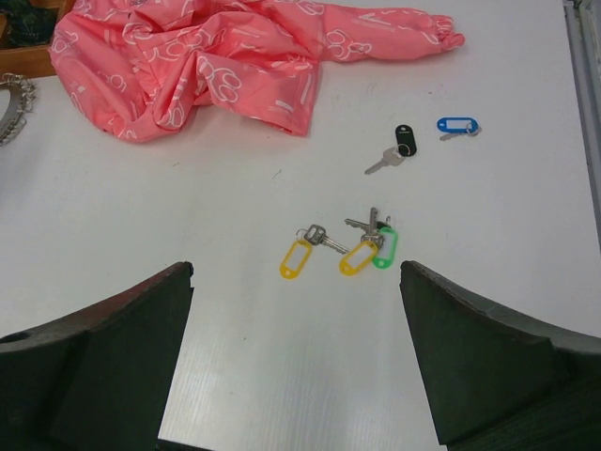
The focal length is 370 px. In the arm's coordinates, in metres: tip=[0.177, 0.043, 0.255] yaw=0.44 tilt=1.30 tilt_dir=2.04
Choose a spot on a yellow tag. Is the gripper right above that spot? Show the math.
Yellow tag: pixel (299, 253)
Where the gripper would land: (321, 338)
Offset right in the picture ~ -0.023 m
Offset up in the picture ~ 0.093 m
Picture right, in the arm's axes = (cos(yaw), sin(yaw)) = (cos(0.44), sin(0.44)) = (0.905, 0.426)
Picture up, in the arm's axes = (-sin(yaw), cos(yaw)) = (-0.426, 0.905)
Move = offset right * picture right + offset up * picture up = -0.023 * (0.905, 0.426) + 0.093 * (-0.426, 0.905) = (-0.060, 0.074) m
New position = tip + move = (0.177, 0.043) + (-0.060, 0.074) = (0.117, 0.117) m
Distance to move = sqrt((-0.060)**2 + 0.074**2) = 0.095 m
Lined up (within 0.02 m)? 0.095 >= 0.02, so no
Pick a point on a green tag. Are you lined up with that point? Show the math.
Green tag: pixel (382, 260)
Where the gripper would land: (321, 338)
Offset right in the picture ~ 0.069 m
Offset up in the picture ~ 0.080 m
Picture right, in the arm's axes = (cos(yaw), sin(yaw)) = (cos(0.44), sin(0.44)) = (0.905, 0.426)
Picture up, in the arm's axes = (-sin(yaw), cos(yaw)) = (-0.426, 0.905)
Move = offset right * picture right + offset up * picture up = 0.069 * (0.905, 0.426) + 0.080 * (-0.426, 0.905) = (0.028, 0.102) m
New position = tip + move = (0.177, 0.043) + (0.028, 0.102) = (0.205, 0.145) m
Distance to move = sqrt(0.028**2 + 0.102**2) = 0.106 m
Lined up (within 0.02 m)? 0.106 >= 0.02, so no
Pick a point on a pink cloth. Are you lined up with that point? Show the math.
Pink cloth: pixel (138, 61)
Where the gripper would land: (321, 338)
Offset right in the picture ~ -0.224 m
Offset up in the picture ~ 0.337 m
Picture right, in the arm's axes = (cos(yaw), sin(yaw)) = (cos(0.44), sin(0.44)) = (0.905, 0.426)
Picture up, in the arm's axes = (-sin(yaw), cos(yaw)) = (-0.426, 0.905)
Move = offset right * picture right + offset up * picture up = -0.224 * (0.905, 0.426) + 0.337 * (-0.426, 0.905) = (-0.346, 0.210) m
New position = tip + move = (0.177, 0.043) + (-0.346, 0.210) = (-0.169, 0.253) m
Distance to move = sqrt((-0.346)**2 + 0.210**2) = 0.405 m
Lined up (within 0.02 m)? 0.405 >= 0.02, so no
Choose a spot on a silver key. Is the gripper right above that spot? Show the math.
Silver key: pixel (315, 235)
Where the gripper would land: (321, 338)
Offset right in the picture ~ -0.004 m
Offset up in the picture ~ 0.114 m
Picture right, in the arm's axes = (cos(yaw), sin(yaw)) = (cos(0.44), sin(0.44)) = (0.905, 0.426)
Picture up, in the arm's axes = (-sin(yaw), cos(yaw)) = (-0.426, 0.905)
Move = offset right * picture right + offset up * picture up = -0.004 * (0.905, 0.426) + 0.114 * (-0.426, 0.905) = (-0.052, 0.101) m
New position = tip + move = (0.177, 0.043) + (-0.052, 0.101) = (0.125, 0.144) m
Distance to move = sqrt((-0.052)**2 + 0.101**2) = 0.114 m
Lined up (within 0.02 m)? 0.114 >= 0.02, so no
